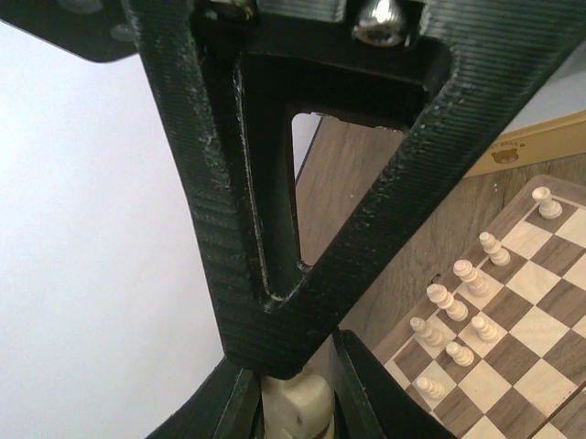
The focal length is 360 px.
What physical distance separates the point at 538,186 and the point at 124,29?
1.228 feet

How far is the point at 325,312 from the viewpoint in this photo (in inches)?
2.52

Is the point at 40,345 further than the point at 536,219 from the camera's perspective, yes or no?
Yes

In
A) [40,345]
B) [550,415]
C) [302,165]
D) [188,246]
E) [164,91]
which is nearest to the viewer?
[164,91]

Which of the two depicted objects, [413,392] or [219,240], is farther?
[413,392]

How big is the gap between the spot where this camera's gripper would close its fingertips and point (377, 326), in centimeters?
34.9

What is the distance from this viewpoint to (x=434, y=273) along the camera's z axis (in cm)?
40.4

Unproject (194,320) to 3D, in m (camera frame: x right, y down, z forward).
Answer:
(-0.171, 0.165, 0.601)

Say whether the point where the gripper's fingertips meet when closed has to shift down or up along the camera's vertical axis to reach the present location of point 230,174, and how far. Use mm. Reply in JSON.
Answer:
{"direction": "up", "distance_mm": 43}

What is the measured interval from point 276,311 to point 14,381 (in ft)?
1.75

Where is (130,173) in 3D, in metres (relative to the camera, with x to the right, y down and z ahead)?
(-0.260, -0.077, 0.559)

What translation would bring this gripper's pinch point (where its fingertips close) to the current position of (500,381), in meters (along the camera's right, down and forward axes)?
(0.160, 0.091, 0.184)

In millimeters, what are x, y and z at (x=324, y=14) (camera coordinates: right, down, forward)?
(4, -29, 49)

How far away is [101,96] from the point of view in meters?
0.54

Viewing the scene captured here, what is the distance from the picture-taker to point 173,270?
0.59 m

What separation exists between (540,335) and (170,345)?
19.65 inches

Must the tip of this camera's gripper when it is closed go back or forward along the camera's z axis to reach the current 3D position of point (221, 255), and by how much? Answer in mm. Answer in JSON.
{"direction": "back", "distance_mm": 30}

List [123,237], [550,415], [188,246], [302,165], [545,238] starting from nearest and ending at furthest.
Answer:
[550,415] → [545,238] → [123,237] → [188,246] → [302,165]

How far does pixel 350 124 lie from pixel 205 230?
696 mm

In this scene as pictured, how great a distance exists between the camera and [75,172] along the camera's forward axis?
50.6cm

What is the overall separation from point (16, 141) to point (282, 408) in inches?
21.61

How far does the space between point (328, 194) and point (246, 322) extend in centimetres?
58.0

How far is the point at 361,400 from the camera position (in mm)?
61

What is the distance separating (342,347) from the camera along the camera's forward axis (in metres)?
0.08

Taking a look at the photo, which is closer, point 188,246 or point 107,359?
point 107,359

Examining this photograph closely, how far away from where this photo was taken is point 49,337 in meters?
0.46

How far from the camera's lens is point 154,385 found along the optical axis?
1.784 ft
